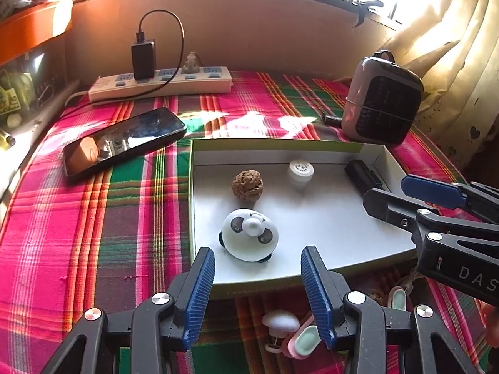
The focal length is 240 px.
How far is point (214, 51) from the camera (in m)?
0.455
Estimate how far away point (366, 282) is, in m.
0.184
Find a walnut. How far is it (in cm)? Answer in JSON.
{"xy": [247, 186], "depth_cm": 20.7}
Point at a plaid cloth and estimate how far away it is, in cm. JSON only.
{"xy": [106, 242], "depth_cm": 17.3}
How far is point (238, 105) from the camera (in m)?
0.349
